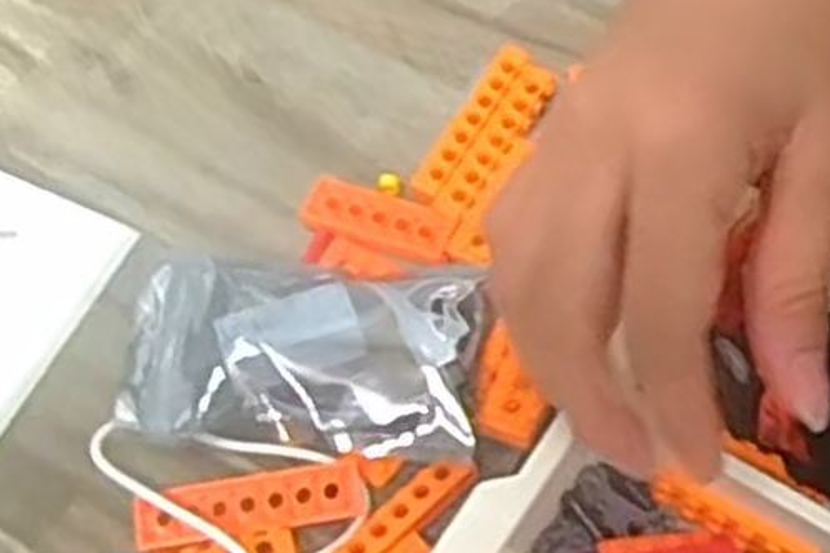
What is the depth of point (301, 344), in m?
0.363
